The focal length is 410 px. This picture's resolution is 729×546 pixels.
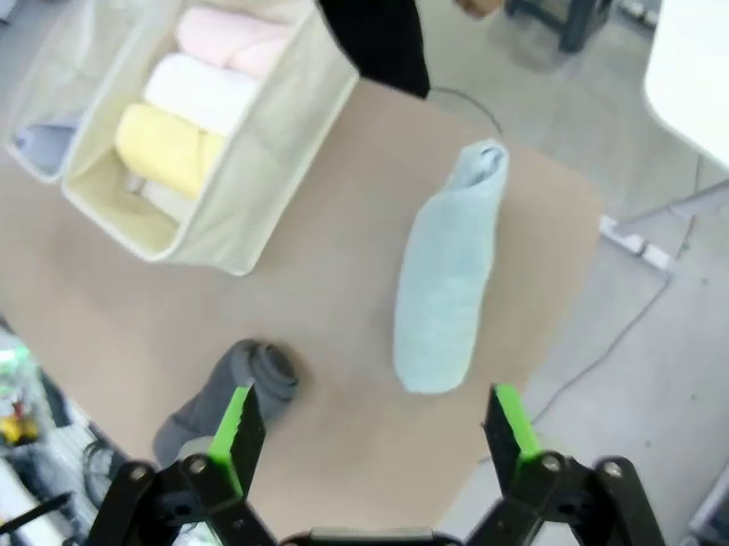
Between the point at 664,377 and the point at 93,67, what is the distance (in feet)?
5.71

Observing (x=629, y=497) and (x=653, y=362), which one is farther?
(x=653, y=362)

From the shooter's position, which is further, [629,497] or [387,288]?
[387,288]

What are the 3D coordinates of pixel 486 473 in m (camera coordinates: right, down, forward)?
(0.408, 0.645, 1.254)

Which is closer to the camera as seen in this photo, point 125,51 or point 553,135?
point 125,51

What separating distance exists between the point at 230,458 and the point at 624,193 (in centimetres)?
146.9

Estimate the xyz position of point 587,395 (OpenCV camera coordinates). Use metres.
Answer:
(0.731, 0.373, 1.200)

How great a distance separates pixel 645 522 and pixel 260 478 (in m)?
0.47

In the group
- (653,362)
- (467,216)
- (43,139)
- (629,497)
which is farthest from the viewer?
(653,362)

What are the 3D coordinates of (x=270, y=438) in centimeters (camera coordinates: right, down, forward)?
(-11.2, 18.4, 45.5)

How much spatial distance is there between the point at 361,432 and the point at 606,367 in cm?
110.7

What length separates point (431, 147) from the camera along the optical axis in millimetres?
428

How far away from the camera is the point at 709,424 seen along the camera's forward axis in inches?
42.69

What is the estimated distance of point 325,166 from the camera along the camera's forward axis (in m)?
0.45

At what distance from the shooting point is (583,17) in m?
1.04

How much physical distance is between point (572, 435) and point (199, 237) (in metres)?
1.32

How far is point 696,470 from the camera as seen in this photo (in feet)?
3.55

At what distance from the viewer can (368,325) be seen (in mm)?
435

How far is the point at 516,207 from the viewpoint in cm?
40.8

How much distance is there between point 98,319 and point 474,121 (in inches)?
49.43

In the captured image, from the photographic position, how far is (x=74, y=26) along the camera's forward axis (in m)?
0.42

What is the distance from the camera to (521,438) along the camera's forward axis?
10.6 centimetres

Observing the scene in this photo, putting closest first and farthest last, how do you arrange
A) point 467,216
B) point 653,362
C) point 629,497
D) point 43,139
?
point 629,497, point 467,216, point 43,139, point 653,362
